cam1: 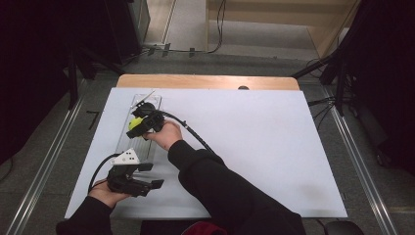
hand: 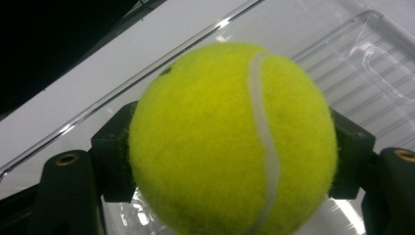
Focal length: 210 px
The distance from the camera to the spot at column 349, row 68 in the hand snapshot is 14.9 centimetres.
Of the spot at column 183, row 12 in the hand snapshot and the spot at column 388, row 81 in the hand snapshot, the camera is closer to the spot at column 388, row 81 in the hand snapshot.
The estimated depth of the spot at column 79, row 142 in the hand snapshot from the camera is 19.8 centimetres.
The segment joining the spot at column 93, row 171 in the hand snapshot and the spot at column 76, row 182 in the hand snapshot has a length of 0.6 centimetres.
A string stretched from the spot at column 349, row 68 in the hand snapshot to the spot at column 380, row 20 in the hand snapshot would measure 4.4 centimetres.
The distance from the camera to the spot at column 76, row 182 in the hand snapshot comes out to 6.0 centimetres.
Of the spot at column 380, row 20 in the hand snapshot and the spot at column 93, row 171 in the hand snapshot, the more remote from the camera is the spot at column 380, row 20 in the hand snapshot.
